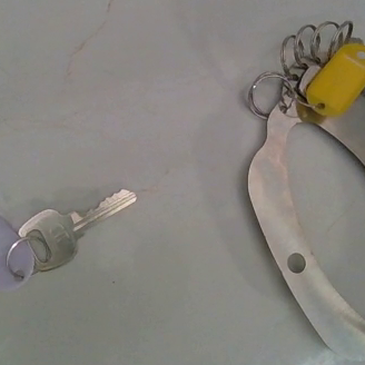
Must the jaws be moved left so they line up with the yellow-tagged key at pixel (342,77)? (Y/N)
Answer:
N
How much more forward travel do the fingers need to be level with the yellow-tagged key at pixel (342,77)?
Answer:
around 5.4 inches
